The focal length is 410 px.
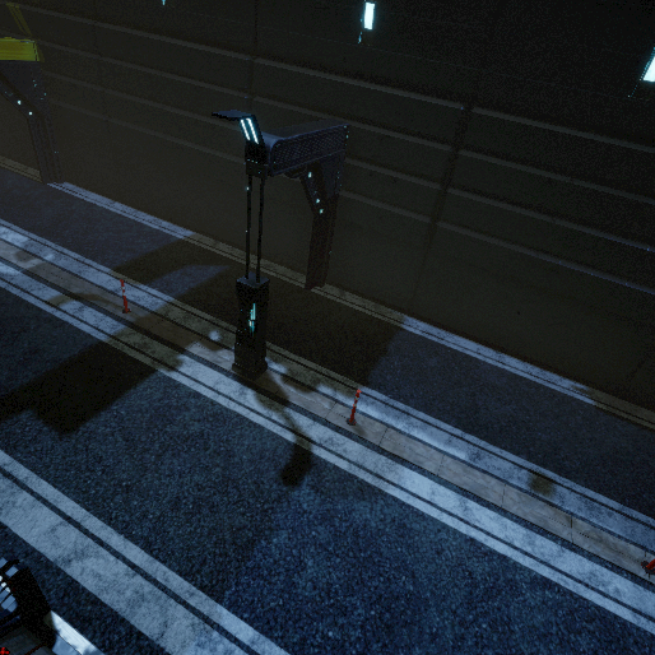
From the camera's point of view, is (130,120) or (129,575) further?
(130,120)

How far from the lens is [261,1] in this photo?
32.4 ft

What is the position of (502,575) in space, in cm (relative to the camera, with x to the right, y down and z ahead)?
(286, 398, 681)

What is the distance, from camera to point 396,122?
9650mm

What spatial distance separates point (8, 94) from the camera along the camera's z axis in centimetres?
1399

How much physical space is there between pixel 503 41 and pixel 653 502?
999cm

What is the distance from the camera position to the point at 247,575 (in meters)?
6.41

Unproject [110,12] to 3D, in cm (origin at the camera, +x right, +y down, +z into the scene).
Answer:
(-664, -969, 1210)

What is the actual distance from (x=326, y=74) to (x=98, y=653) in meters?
11.7

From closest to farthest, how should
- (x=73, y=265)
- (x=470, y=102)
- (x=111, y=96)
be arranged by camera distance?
(x=470, y=102), (x=73, y=265), (x=111, y=96)

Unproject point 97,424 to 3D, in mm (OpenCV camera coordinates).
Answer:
(-4319, 1803, 8096)

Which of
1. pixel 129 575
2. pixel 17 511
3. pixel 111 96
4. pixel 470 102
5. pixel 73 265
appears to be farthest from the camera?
pixel 111 96

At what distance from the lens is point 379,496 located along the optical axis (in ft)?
25.0

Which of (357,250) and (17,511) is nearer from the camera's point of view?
(17,511)

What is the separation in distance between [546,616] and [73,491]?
768cm

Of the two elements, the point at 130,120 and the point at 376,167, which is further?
the point at 130,120

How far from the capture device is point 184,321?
10823mm

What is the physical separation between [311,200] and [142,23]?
7.81m

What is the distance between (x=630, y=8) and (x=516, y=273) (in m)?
5.65

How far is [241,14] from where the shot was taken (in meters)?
10.3

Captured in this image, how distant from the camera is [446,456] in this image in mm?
8457

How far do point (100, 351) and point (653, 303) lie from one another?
12724mm

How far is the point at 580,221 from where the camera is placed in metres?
8.95
